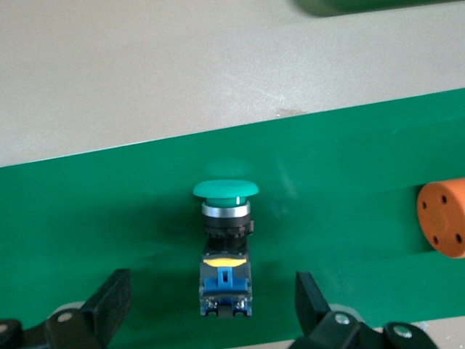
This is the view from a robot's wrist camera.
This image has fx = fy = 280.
To aim at the yellow-orange cap, where should the TCP go, across and up or down? Report lengths in millimeters. Format: JSON Positive means left and down.
Answer:
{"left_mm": -129, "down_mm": -46}
Is the green-capped button at a distance of less than 28 millimetres from the tips of the gripper fingers? Format: JSON
Answer:
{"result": false}
Side of the green tray near (339, 174) with respect to the end effector: left or right? Format: JSON
Answer:
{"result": "right"}
Please tell me the depth of the green tray near (339, 174) as seen from the camera. Report lengths in millimeters. Format: JSON
Answer:
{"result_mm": 180}
in my own camera frame should I move up or down so I'm pointing straight at the green tray near (339, 174)
Format: JSON
Answer:
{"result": "up"}
